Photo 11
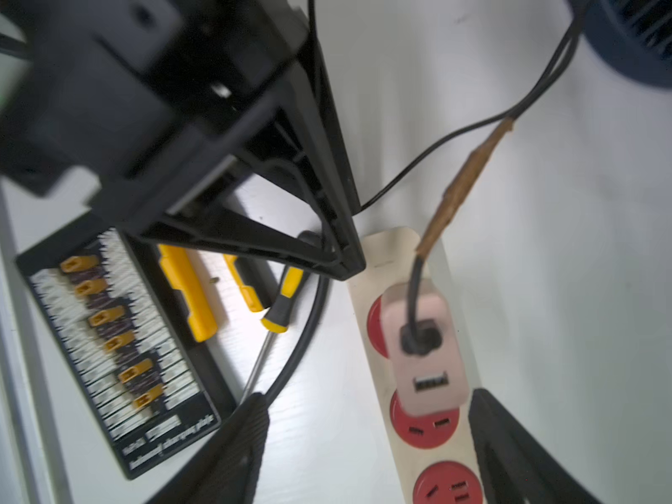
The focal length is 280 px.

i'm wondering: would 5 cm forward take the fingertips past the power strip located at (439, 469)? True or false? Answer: true
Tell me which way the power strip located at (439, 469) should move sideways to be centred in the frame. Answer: left
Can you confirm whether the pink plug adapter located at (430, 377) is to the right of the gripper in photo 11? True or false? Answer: true
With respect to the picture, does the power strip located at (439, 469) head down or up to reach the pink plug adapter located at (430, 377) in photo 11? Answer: up
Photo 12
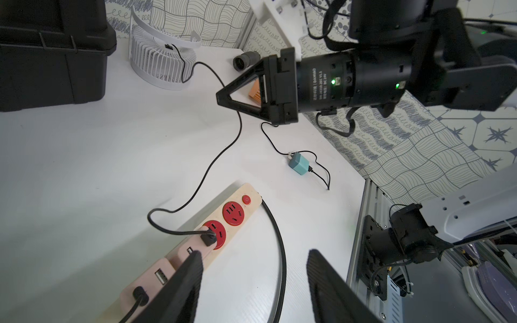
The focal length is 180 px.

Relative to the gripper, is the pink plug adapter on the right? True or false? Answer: false
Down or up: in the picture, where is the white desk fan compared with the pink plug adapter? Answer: up
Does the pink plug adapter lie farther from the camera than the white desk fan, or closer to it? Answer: closer
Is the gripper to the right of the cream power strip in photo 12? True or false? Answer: true
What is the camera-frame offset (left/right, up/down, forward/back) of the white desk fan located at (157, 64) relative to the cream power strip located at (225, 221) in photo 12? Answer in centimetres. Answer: 15.3 left; 26.0 up; 10.0 forward
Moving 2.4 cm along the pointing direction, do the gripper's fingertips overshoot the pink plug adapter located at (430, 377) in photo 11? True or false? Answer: true
